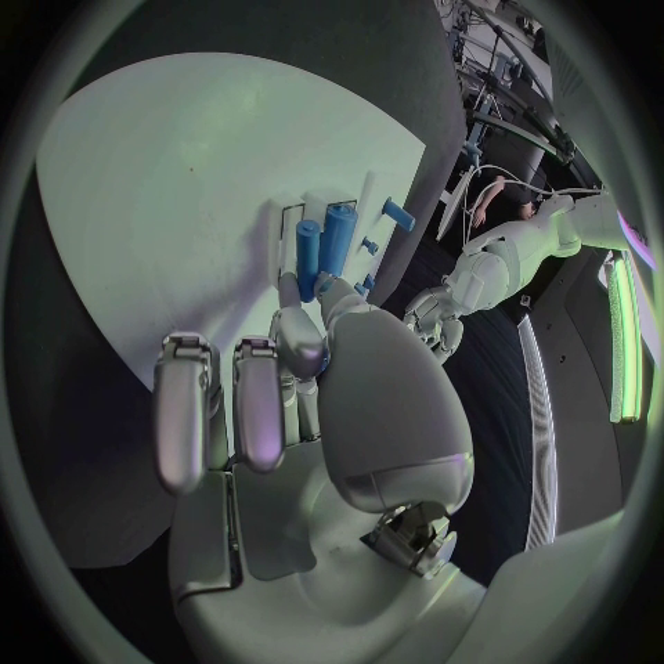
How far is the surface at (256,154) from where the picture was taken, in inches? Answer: Around 3.0 inches.
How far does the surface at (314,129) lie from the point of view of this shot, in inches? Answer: Around 3.6 inches.
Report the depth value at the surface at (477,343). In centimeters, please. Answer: Around 138.2 centimeters.
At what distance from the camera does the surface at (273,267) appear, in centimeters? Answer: Around 13.0 centimeters.
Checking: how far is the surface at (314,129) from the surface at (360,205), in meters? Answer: Around 0.095 meters.
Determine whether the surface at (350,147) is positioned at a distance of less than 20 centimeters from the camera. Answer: Yep.
